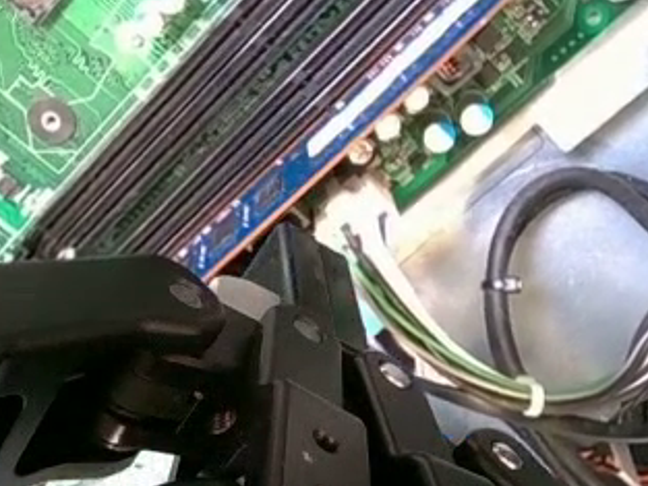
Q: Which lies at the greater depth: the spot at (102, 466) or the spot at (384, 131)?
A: the spot at (384, 131)
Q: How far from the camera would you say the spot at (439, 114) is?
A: 0.207 m
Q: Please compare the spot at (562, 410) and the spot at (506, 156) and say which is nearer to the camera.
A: the spot at (562, 410)
